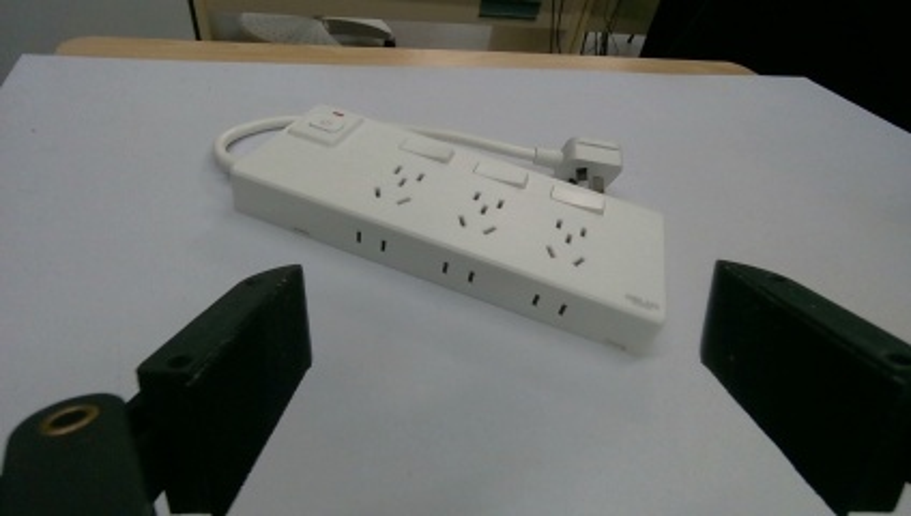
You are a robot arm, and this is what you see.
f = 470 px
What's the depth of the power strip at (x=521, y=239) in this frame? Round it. About 22 centimeters.
